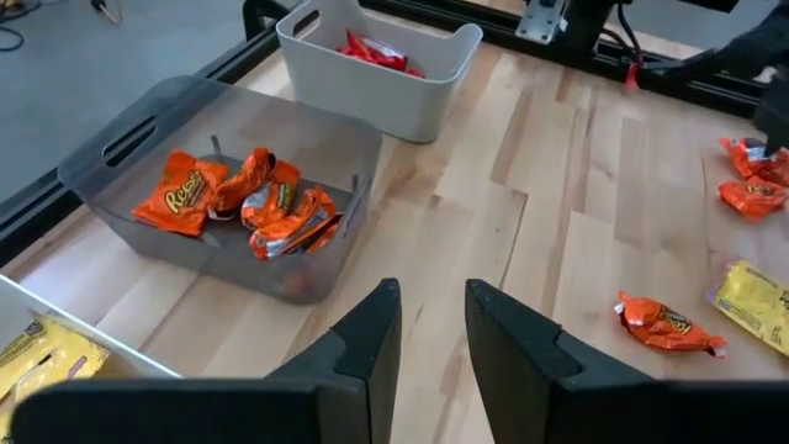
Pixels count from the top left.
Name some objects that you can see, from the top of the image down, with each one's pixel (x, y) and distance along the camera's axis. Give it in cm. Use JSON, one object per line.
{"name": "red candy package", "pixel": [365, 49], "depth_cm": 48.5}
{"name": "white plastic bin", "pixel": [401, 105], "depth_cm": 39.6}
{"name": "gray translucent plastic bin", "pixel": [118, 168], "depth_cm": 30.7}
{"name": "orange candy package", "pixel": [257, 168], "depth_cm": 33.8}
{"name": "orange candy package", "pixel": [755, 197], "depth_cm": 39.7}
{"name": "orange candy package", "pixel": [179, 202], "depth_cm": 32.6}
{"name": "orange candy package", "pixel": [271, 202], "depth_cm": 34.3}
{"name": "orange candy package", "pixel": [317, 209], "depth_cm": 32.7}
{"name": "orange candy package", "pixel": [329, 230], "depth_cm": 32.0}
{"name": "yellow candy package", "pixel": [755, 300], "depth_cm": 33.8}
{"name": "orange candy package", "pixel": [655, 324], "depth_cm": 30.6}
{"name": "yellow candy package", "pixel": [47, 353], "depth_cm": 23.0}
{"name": "white plastic bin", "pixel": [123, 361], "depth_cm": 22.6}

